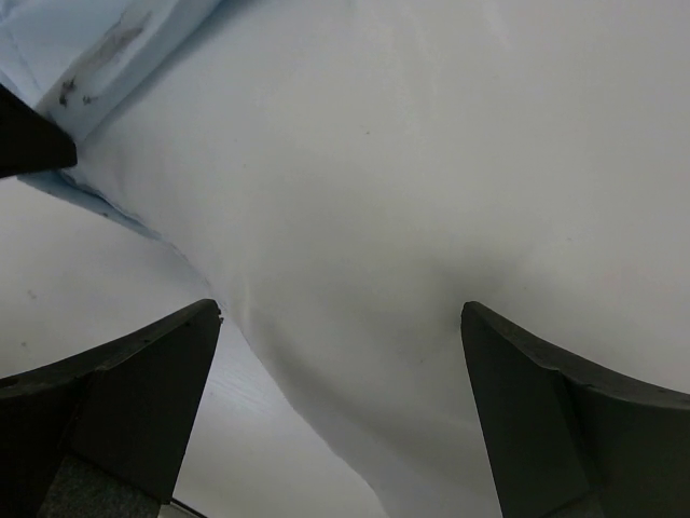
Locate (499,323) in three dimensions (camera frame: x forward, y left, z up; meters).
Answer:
(0.118, -0.041, -0.019)

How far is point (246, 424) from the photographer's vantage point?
327mm

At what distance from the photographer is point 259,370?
0.33 m

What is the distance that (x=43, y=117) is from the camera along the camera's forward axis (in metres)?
0.19

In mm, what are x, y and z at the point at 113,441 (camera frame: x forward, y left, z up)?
(86, 50, -38)

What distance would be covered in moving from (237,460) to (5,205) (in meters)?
0.28

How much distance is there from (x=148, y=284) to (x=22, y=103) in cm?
17.8

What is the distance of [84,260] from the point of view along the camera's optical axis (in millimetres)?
335

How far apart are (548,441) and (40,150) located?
228mm

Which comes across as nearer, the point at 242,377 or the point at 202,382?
the point at 202,382

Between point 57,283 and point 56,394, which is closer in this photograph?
point 56,394

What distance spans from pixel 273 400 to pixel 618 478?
29.4 centimetres

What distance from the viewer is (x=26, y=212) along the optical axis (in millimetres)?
338

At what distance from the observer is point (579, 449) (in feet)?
0.23

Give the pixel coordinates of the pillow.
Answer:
(410, 216)

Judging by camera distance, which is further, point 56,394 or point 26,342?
point 26,342

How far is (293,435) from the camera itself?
325 millimetres

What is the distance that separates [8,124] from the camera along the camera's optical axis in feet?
0.58
